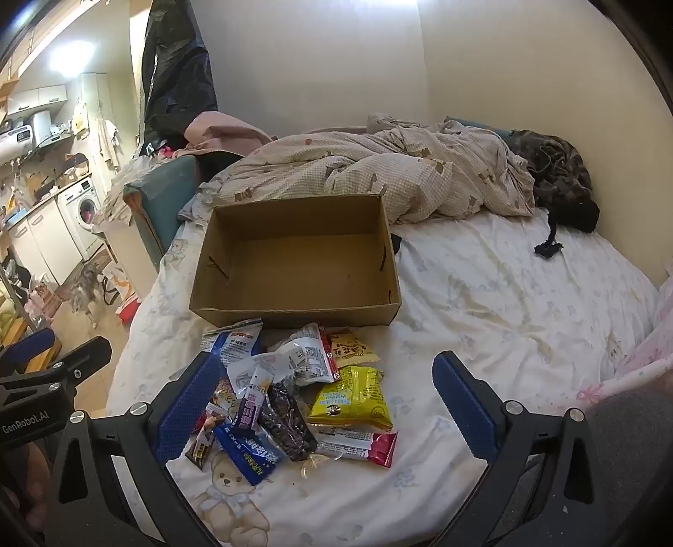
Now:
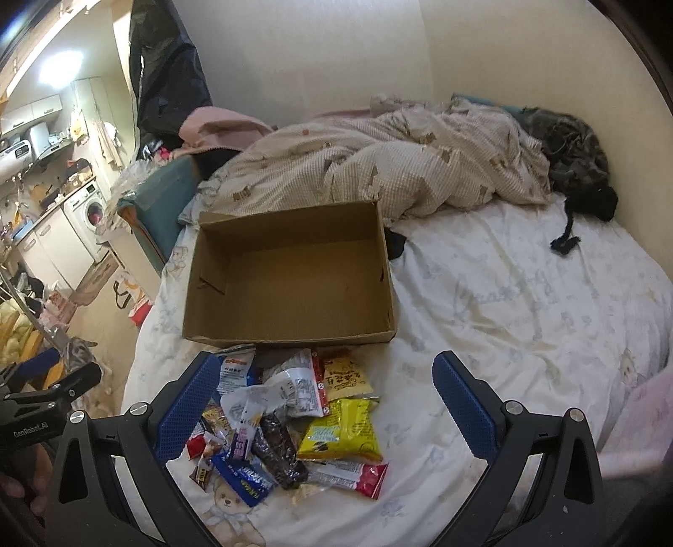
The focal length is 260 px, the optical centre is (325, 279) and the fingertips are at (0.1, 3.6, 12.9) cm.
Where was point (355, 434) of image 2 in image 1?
[366, 397]
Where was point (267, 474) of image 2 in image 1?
[273, 446]
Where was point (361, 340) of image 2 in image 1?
[366, 316]
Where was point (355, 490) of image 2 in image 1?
[367, 459]
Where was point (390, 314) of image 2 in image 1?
[392, 290]
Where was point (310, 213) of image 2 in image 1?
[318, 204]
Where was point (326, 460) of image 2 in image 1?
[335, 429]
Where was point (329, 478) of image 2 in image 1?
[339, 448]
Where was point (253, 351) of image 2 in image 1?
[260, 326]
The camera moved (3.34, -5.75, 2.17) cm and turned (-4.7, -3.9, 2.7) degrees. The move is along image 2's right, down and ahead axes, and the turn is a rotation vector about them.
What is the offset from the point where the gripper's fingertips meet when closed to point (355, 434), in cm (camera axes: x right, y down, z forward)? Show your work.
Match in image 1: (366, 397)
Lens distortion: too large to triangulate
Estimated depth ≈ 22.5 cm
Right of the camera ≈ 2.9 cm
Down from the camera ≈ 15.4 cm
From the fingertips = (right, down, depth) − fingertips = (2.9, 15.4, 22.5) − (0.1, 3.6, 12.9) = (2.8, 11.8, 9.6) cm
Between the fingers? no
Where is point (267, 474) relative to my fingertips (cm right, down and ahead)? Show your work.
Match in image 1: (273, 446)
Lens distortion: too large to triangulate
Estimated depth ≈ 22.2 cm
Right of the camera ≈ -6.5 cm
Down from the camera ≈ 21.5 cm
From the fingertips = (right, down, depth) − fingertips = (-6.5, 21.5, 22.2) − (0.1, 3.6, 12.9) = (-6.6, 17.9, 9.3) cm
Between the fingers? no
